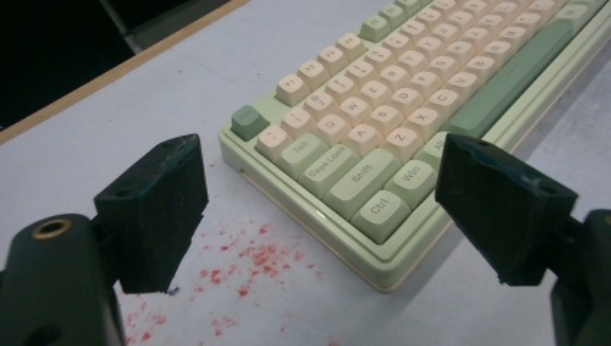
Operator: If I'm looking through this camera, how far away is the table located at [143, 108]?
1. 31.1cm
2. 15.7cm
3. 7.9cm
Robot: 1
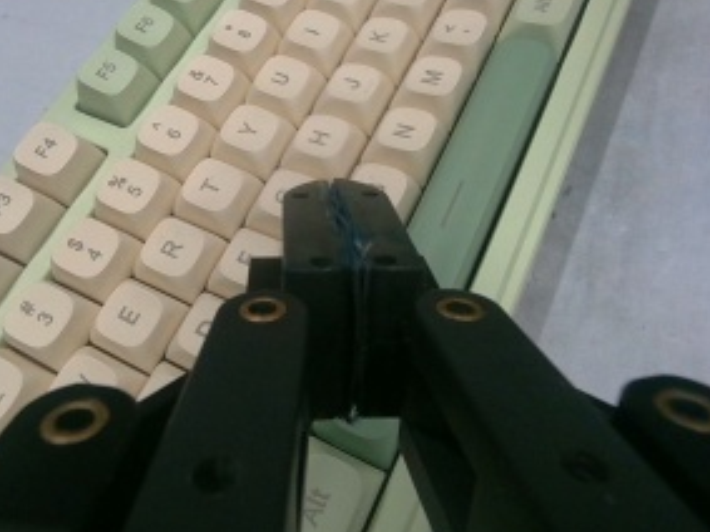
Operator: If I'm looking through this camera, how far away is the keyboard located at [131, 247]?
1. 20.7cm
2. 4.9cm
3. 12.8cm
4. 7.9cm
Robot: 3
